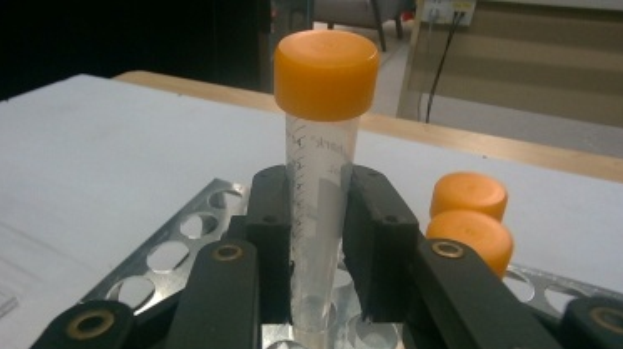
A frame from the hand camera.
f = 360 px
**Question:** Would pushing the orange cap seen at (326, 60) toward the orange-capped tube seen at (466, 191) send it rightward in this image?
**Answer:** Yes.

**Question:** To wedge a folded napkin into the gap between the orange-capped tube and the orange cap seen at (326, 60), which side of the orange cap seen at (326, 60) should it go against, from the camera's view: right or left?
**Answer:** Right.

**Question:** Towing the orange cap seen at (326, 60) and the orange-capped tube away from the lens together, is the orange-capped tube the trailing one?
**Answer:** No.

